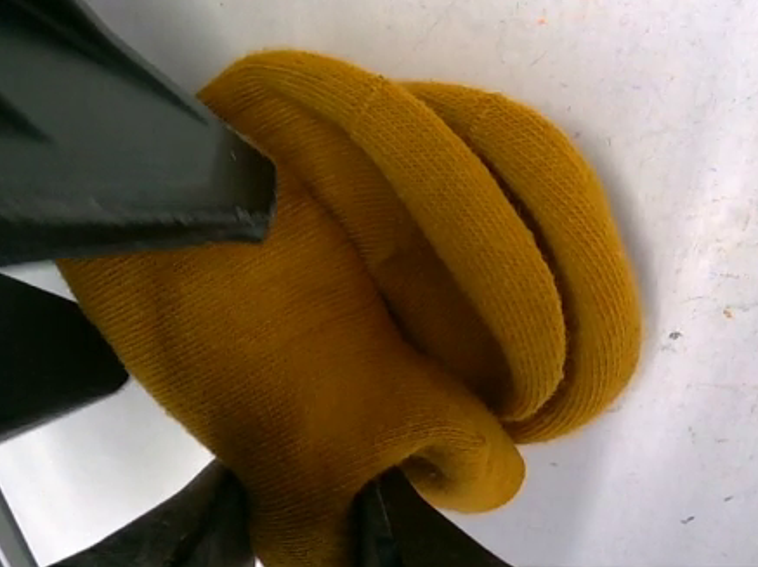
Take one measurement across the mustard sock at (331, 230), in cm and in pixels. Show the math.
True size ≈ 9.7 cm
Endpoints: (221, 74), (516, 493)
Size in pixels = √((516 − 221)² + (493 − 74)²) = 512 px
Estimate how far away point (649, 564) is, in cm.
15.8
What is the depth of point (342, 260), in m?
0.119
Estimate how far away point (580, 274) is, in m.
0.108
